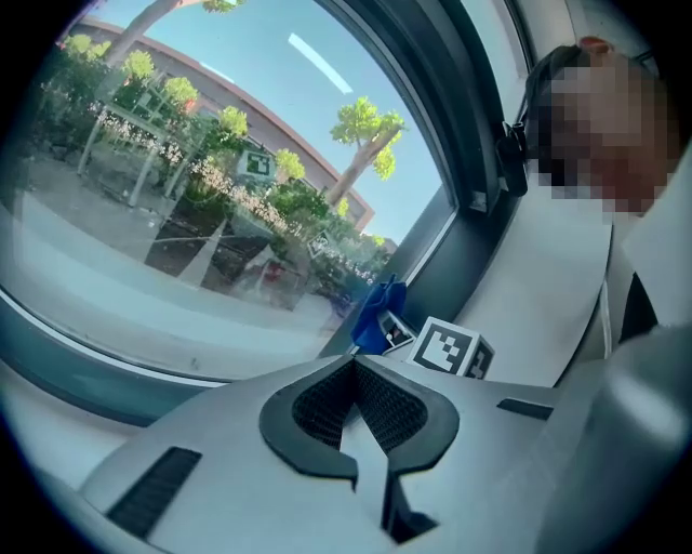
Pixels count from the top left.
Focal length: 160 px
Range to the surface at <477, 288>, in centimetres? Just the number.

31.8

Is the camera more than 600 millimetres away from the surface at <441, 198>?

No.

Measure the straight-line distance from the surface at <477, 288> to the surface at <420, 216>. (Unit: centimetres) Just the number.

20.9

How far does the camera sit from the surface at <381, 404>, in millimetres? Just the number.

76

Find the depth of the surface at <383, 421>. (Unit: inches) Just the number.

2.9

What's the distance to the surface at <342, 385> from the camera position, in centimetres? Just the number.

8.8

